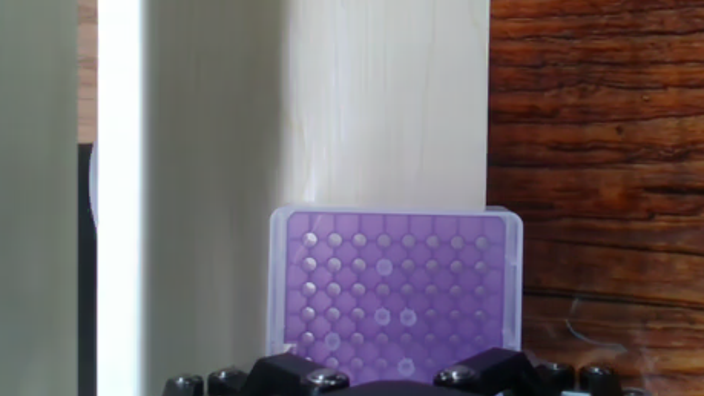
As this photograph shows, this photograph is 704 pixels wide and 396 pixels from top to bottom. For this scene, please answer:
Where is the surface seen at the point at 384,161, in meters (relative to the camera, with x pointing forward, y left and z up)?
(0.302, -0.014, 0.016)

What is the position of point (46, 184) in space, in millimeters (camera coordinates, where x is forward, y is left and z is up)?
(241, 102, 5)

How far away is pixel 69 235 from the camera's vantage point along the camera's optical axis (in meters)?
0.264

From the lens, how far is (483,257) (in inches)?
9.41

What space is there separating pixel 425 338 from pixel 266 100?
0.414ft

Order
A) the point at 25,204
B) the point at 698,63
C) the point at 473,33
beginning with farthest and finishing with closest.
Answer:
the point at 698,63
the point at 473,33
the point at 25,204

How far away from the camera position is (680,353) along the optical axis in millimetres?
568

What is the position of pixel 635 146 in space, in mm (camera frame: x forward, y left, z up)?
(553, -233, 42)

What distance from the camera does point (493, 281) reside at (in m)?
0.239

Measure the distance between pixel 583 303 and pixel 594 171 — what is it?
11.0 centimetres

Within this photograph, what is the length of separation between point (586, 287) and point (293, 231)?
1.289 feet

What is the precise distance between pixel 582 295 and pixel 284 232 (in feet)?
1.294

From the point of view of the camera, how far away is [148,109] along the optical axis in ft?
0.997

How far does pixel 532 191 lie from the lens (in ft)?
1.841

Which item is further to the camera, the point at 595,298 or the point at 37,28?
the point at 595,298

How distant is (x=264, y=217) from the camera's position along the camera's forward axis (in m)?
0.306

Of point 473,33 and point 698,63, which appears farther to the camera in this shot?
point 698,63

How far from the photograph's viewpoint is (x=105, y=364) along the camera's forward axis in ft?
1.028

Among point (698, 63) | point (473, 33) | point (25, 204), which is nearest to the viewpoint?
point (25, 204)

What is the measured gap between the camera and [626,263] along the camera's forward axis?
1.842 ft

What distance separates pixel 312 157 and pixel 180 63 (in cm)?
6.9

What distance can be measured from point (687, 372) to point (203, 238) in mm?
451

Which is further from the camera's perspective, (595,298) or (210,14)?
(595,298)
